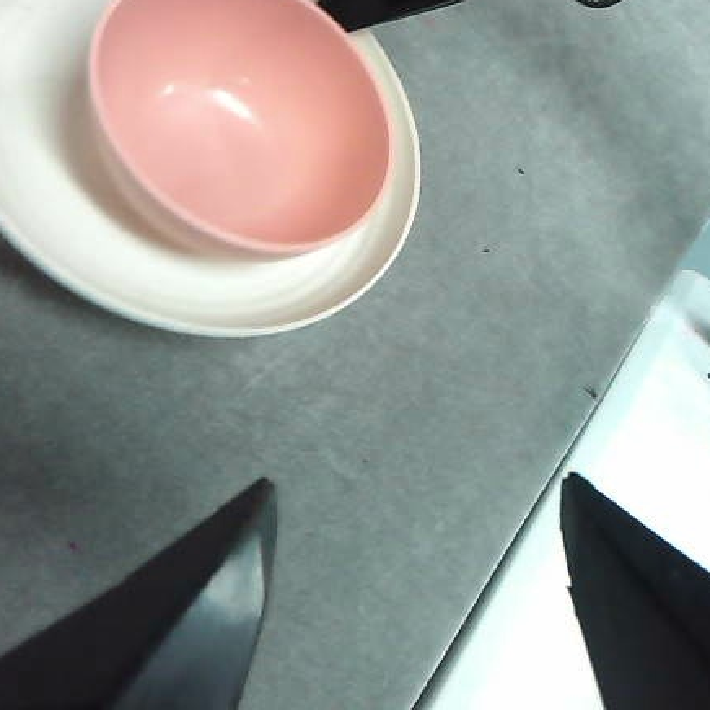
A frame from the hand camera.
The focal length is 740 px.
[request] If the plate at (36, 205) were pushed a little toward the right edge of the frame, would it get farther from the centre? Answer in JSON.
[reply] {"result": "no"}
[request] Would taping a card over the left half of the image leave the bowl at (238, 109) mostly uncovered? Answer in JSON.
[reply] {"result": "no"}
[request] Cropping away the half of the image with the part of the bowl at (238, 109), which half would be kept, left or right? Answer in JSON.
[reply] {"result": "right"}
